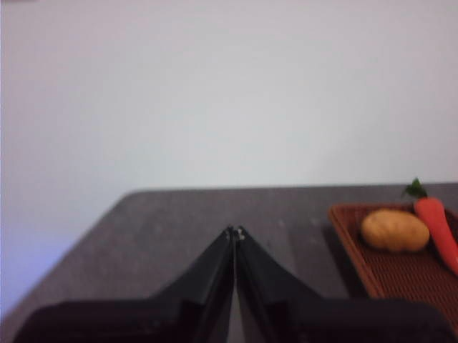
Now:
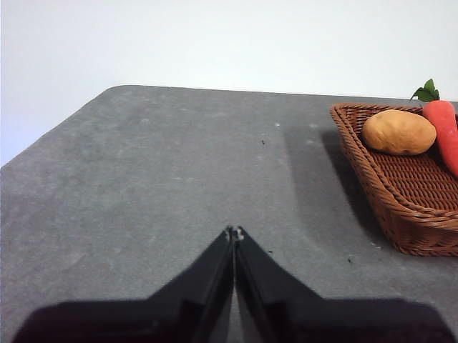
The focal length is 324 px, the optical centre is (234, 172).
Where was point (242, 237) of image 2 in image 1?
on the gripper
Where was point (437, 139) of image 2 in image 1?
[431, 237]
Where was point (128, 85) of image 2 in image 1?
[142, 190]
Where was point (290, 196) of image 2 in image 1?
hidden
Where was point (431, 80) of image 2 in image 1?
[417, 179]
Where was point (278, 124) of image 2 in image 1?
[281, 223]
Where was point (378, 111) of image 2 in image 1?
[372, 212]
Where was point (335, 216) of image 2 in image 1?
hidden
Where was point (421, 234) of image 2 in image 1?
out of view
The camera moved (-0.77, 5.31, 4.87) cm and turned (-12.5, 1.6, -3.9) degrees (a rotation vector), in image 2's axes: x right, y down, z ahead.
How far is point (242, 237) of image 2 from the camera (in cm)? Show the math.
Match in image 1: it moves with the camera, so can't triangulate
Depth by eye ~ 11.8 cm
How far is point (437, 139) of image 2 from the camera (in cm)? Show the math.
Match in image 1: (431, 237)
Lens distortion: small
Without the rotation = (431, 237) rotated by (12.5, -1.6, 3.9) degrees = (412, 177)
Shift in y = 177 - 139 = 38 px
Pixels from centre = 177 - 172 = 5 px
Depth = (focal length * move down - pixels from centre * move ahead) / shift = (324 * 5.31 - 5 * 4.87) / 38 = (1720.44 - 24.35) / 38 = 1696.09 / 38 = 44.6 cm
